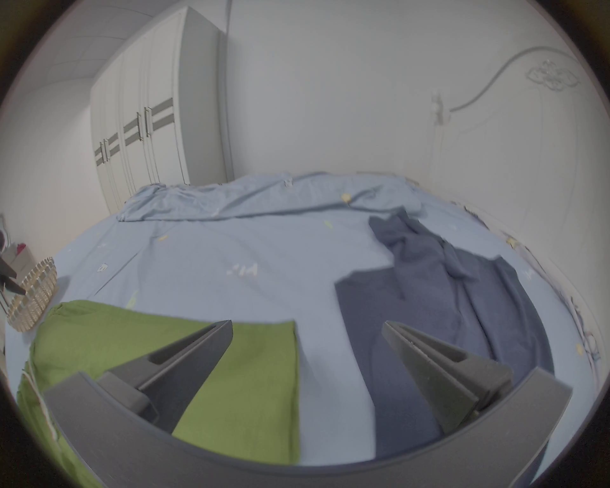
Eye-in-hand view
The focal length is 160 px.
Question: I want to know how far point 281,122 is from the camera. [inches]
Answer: 44.8 inches

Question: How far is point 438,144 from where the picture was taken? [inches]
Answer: 23.9 inches

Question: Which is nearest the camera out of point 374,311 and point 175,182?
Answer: point 374,311

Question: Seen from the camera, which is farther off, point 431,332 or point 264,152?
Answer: point 264,152

